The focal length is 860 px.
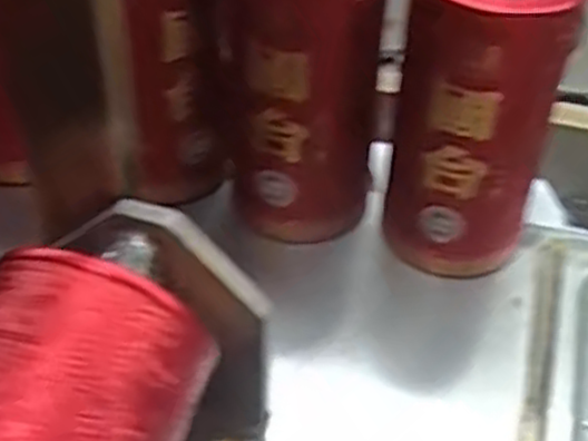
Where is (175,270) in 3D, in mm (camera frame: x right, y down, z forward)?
(-46, 19, 337)

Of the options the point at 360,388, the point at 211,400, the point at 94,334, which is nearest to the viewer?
the point at 94,334

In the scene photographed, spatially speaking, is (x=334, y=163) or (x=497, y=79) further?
(x=334, y=163)

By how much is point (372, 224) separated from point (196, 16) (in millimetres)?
163

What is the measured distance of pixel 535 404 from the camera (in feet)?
1.417

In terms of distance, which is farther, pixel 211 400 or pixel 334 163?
pixel 334 163

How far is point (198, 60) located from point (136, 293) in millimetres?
233

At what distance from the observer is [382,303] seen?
0.512 meters

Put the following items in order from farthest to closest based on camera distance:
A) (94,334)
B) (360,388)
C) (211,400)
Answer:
(360,388), (211,400), (94,334)

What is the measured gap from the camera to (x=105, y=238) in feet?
1.092

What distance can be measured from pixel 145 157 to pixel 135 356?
0.256 metres

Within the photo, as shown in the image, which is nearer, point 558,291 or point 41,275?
point 41,275

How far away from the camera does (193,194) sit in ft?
1.788

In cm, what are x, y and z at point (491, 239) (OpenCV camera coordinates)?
(11.3, 1.1, 49.0)

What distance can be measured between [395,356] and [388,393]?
24 mm

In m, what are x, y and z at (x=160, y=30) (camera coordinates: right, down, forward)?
(-0.071, -0.101, 0.460)

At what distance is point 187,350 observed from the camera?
294mm

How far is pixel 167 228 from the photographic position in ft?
1.087

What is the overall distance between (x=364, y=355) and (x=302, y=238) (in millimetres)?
77

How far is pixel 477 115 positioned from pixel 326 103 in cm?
8.2

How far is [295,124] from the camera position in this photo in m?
0.464

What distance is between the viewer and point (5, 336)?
0.273 m

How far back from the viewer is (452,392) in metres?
0.520
